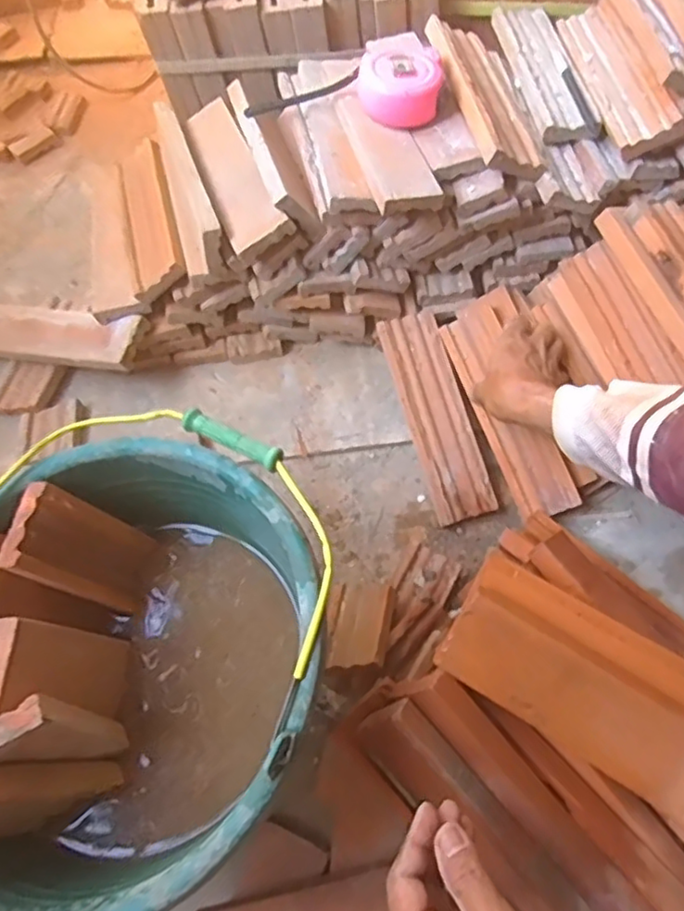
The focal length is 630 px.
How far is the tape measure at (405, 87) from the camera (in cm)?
62.4
